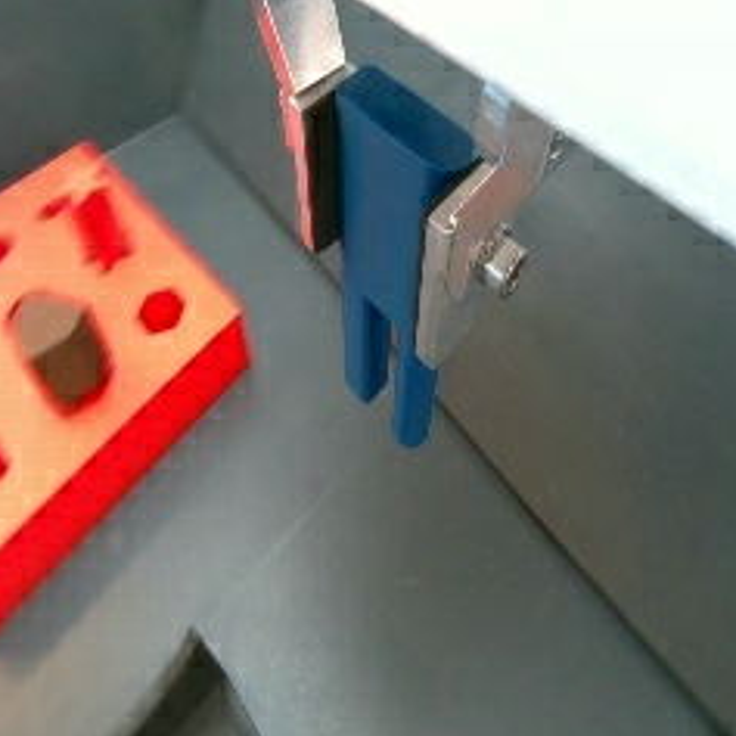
Prompt: Using depth, how far is the surface at <187, 184> from the surface at <399, 296>?
Response: 42.7 cm

Prompt: Which is the more distant of the surface at <187, 184> and the surface at <175, 364>?
Response: the surface at <187, 184>

Prompt: Okay, how far behind the surface at <408, 218> does the surface at <644, 336> sit?
Response: 18.3 cm

Prompt: Could you estimate how far the surface at <563, 178> is from the camera?
Response: 32.9 cm

Prompt: Please report the distance between the lens and the surface at <364, 507>.
Response: 34.8 cm

